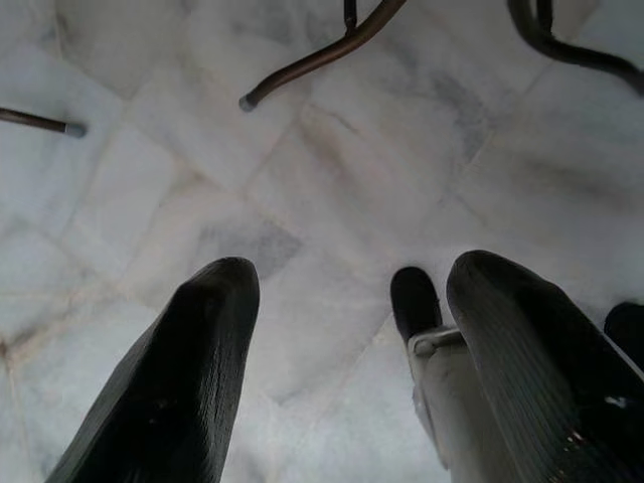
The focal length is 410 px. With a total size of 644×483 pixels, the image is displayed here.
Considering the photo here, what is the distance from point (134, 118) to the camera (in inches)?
29.88

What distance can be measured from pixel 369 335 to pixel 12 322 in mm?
660

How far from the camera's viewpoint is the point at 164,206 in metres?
0.72

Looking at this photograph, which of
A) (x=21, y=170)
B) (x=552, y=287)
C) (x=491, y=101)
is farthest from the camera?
(x=21, y=170)

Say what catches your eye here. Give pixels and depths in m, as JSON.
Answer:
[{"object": "tiled floor", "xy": [332, 171], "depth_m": 0.682}]

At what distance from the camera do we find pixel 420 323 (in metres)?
0.60

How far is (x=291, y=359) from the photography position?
2.229 feet

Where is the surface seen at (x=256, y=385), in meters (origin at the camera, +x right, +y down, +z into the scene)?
(-0.119, 0.237, 0.685)

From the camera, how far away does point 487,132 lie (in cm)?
64.9

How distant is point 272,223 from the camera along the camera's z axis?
693mm

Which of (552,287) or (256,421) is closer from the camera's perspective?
(552,287)

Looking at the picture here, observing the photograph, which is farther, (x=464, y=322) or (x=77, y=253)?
(x=77, y=253)

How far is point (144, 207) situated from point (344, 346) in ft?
1.41

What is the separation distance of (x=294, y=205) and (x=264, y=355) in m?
0.26

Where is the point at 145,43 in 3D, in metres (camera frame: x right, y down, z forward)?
(-0.357, -0.395, 0.793)

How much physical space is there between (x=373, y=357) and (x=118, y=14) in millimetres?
835

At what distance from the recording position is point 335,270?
0.68 metres

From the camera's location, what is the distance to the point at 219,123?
71.7 cm
